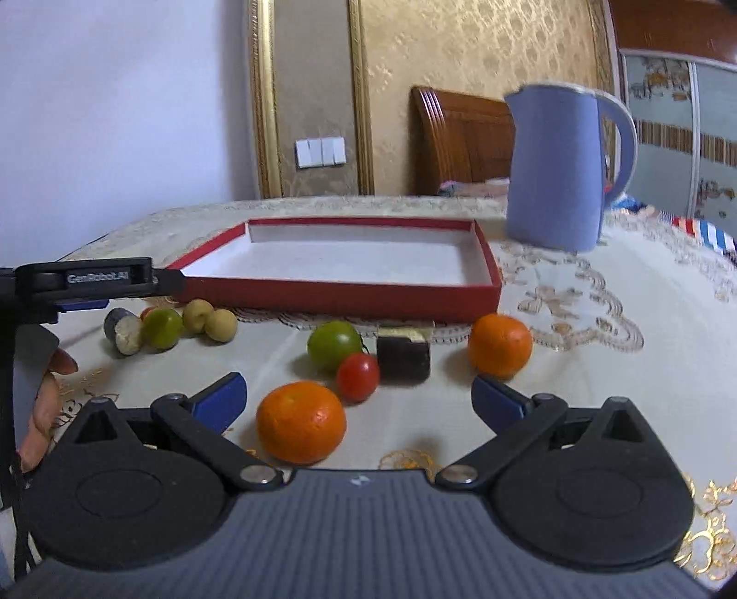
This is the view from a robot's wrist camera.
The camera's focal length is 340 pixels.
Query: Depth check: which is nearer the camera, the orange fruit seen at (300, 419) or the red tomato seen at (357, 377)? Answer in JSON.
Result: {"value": "orange fruit"}
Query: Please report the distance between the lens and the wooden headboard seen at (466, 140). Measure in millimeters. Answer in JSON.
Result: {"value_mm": 1293}
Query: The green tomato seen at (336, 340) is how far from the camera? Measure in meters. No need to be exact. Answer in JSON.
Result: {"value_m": 0.21}
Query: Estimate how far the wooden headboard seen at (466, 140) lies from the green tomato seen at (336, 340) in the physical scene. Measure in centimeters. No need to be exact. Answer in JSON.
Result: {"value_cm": 135}
